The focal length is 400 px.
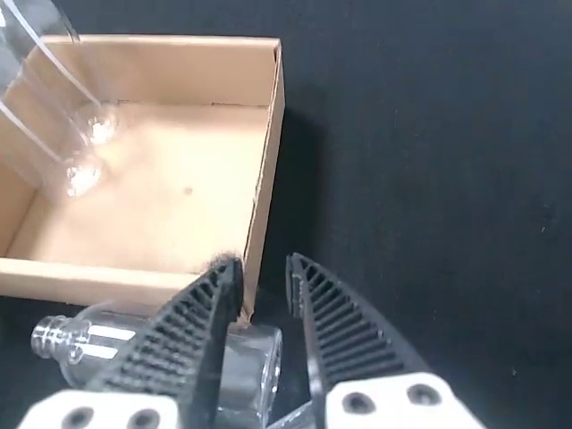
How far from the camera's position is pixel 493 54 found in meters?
0.281

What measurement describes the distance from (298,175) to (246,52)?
0.077 metres

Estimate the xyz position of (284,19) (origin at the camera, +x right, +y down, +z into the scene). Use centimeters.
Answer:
(0.3, -14.8, 31.8)

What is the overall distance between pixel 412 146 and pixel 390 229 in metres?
0.060

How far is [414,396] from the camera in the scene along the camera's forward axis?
0.261 feet

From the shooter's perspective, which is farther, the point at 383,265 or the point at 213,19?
the point at 213,19

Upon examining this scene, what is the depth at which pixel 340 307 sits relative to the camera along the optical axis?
107 millimetres

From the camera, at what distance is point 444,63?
281mm

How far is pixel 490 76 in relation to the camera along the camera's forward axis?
0.272 meters

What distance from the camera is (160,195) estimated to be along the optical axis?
24.7 centimetres

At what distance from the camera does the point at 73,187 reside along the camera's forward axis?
0.826 ft

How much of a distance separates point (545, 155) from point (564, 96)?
50 millimetres

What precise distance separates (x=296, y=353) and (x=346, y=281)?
0.045 m

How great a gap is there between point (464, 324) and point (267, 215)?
111mm

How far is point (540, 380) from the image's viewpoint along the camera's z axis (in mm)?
184

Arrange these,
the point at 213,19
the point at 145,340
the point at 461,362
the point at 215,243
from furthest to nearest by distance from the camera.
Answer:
the point at 213,19, the point at 215,243, the point at 461,362, the point at 145,340

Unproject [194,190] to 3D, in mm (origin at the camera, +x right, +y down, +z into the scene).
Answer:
(-52, -11, 246)

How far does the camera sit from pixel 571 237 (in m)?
0.214

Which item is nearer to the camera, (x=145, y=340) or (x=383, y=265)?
(x=145, y=340)

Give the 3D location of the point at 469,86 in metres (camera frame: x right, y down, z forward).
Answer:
(0.125, -0.081, 0.269)

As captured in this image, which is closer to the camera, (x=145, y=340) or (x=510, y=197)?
(x=145, y=340)

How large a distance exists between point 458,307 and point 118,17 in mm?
331

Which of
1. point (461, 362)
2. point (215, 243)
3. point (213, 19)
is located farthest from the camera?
point (213, 19)
